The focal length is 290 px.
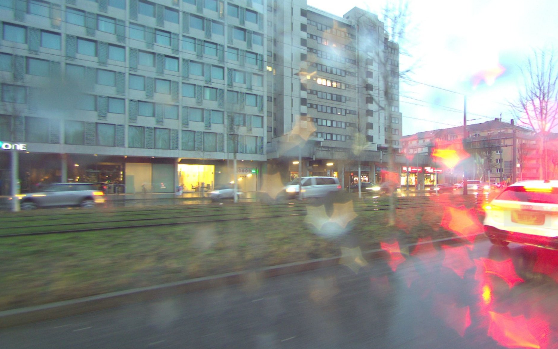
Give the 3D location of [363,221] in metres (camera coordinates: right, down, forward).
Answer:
(2.64, 1.41, 9.19)

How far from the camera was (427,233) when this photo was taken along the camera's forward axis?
688 cm

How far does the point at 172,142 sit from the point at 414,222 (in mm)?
32148

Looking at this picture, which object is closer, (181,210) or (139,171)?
(181,210)

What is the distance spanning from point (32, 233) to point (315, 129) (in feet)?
186

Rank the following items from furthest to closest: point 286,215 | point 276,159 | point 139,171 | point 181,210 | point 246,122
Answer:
point 276,159 → point 246,122 → point 139,171 → point 181,210 → point 286,215

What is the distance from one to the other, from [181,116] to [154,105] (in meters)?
3.19

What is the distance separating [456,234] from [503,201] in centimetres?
134

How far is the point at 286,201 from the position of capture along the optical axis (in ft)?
54.5

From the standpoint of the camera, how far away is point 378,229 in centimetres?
746

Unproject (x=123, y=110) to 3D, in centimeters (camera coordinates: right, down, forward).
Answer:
(-1746, -690, 3319)

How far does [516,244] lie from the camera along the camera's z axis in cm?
528

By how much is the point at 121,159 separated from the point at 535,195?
123ft

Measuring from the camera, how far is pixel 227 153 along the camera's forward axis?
38.8 m

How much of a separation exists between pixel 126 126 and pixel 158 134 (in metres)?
3.36

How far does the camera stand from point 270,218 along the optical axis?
9245mm

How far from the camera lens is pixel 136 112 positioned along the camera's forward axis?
111ft

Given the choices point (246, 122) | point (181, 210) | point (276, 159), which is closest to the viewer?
point (181, 210)

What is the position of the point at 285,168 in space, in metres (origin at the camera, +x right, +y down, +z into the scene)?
(1.09, -0.91, 50.82)

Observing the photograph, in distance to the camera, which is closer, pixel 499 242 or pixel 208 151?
pixel 499 242

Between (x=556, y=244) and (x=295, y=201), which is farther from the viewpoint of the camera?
(x=295, y=201)

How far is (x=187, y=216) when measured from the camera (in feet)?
32.5

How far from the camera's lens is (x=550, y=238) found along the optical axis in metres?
4.95
